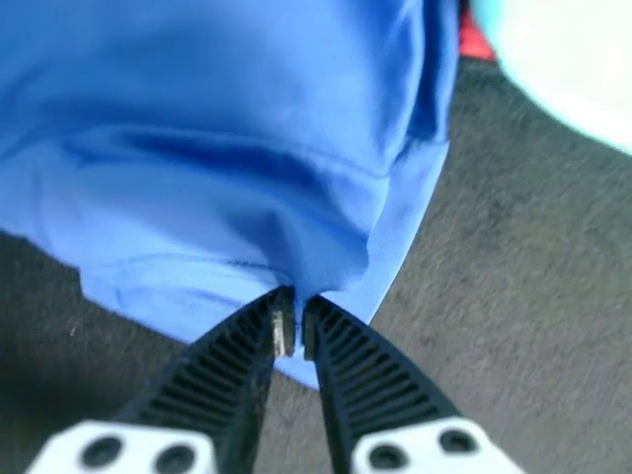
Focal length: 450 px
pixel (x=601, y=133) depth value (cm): 13
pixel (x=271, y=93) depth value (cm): 15
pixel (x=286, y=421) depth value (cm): 20
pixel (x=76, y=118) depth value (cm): 15
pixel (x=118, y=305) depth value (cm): 18
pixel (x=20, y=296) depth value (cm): 18
